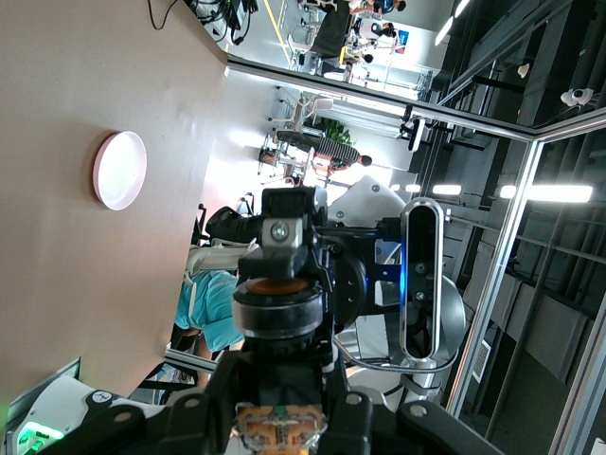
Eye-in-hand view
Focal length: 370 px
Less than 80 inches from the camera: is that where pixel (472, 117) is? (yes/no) yes
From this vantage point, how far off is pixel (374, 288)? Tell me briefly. It's 10.4 inches away.
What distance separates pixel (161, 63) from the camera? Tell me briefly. About 36.6 inches.
